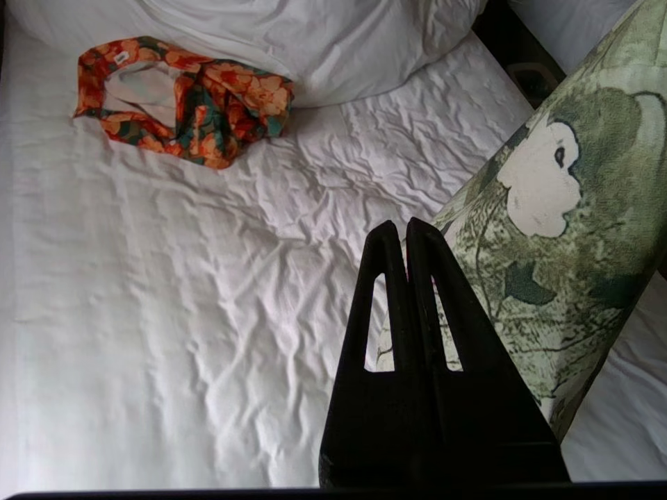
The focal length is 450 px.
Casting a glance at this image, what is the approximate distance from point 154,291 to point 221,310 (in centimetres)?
11.9

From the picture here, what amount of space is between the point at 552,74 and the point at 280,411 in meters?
1.542

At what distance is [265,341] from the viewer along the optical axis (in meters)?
0.731

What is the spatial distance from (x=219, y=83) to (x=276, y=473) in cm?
71.5

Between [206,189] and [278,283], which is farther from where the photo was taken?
[206,189]

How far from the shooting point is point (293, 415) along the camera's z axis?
66.8cm

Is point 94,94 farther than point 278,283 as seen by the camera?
Yes

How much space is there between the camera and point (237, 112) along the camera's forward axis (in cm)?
90.4

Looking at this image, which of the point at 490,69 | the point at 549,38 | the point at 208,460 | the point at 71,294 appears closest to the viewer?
the point at 208,460

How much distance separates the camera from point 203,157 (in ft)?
2.983

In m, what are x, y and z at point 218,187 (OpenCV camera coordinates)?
(-0.227, -0.125, 0.906)

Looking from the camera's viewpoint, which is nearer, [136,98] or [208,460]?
[208,460]

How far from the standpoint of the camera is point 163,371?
0.697 m

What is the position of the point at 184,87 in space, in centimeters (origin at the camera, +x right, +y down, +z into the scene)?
(-28.0, -30.8, 86.6)

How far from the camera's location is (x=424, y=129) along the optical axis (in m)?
1.008

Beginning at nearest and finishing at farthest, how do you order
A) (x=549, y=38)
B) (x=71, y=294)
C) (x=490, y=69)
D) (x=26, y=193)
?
(x=71, y=294) < (x=26, y=193) < (x=490, y=69) < (x=549, y=38)

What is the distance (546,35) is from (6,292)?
1768mm

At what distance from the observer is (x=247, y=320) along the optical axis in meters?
0.751

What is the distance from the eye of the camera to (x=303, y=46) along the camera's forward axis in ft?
3.063

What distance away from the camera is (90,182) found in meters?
0.886

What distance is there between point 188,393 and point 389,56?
804 millimetres

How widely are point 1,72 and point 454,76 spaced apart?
3.489 feet

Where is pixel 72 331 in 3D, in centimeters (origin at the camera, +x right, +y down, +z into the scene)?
(-40.8, 12.9, 72.3)
